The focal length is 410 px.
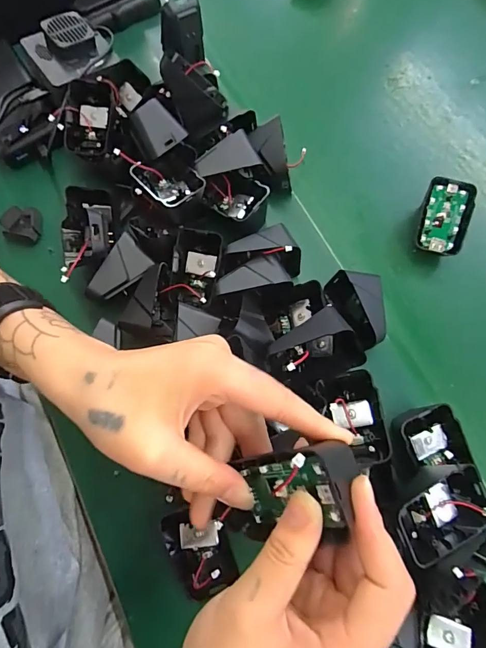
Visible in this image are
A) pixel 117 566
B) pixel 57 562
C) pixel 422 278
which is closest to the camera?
pixel 57 562

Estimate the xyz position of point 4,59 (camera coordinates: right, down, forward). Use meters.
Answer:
(-0.277, -0.307, 0.465)

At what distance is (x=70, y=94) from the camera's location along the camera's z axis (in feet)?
1.29

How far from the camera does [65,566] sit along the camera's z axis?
327 millimetres

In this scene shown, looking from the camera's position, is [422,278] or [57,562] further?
[422,278]

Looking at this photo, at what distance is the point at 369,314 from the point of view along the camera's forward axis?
0.34 meters

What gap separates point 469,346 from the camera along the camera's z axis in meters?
0.38

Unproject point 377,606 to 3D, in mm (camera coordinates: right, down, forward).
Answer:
(55, 116, 169)

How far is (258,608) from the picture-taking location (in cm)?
17.5

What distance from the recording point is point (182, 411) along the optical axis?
0.654ft

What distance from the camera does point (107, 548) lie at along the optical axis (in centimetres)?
36.7

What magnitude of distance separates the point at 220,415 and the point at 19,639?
0.530 ft

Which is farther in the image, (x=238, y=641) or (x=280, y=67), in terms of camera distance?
(x=280, y=67)

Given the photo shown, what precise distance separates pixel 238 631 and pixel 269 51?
0.82 m

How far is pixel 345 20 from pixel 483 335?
582 millimetres

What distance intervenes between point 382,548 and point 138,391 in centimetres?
13.1

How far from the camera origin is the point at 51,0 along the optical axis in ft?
1.48

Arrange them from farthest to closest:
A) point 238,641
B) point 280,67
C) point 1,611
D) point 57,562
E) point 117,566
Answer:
point 280,67 → point 117,566 → point 57,562 → point 1,611 → point 238,641

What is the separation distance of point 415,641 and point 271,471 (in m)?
0.18

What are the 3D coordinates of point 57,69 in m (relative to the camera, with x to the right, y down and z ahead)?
(-0.189, -0.259, 0.407)

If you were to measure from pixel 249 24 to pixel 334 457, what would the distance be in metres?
0.75

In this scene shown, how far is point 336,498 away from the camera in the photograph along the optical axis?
0.18 m
